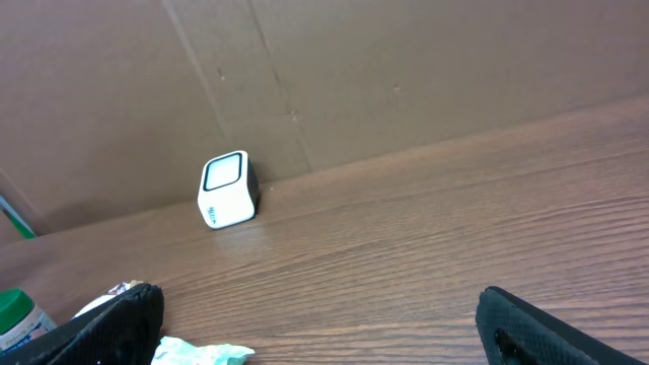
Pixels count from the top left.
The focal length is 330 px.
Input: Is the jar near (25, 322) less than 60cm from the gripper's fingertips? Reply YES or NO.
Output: YES.
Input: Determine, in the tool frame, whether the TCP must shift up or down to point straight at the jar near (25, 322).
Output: Down.
